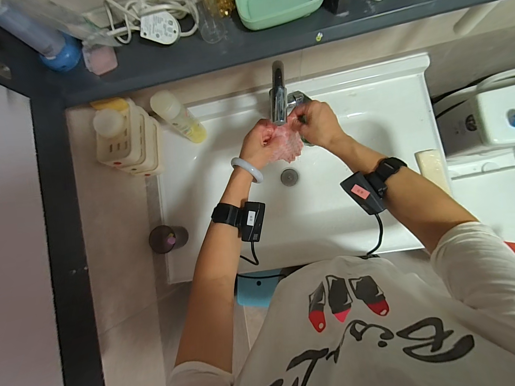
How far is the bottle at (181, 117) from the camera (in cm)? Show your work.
Edges: (154, 94), (202, 142)
Physical size ≈ 18.0 cm
Size in the image = √((202 − 154)² + (142 − 94)²) = 68 px
Focal length ≈ 230 px
Distance from the camera = focal length × physical size ÷ size in the image = 230 × 18.0 ÷ 68 = 60.9 cm
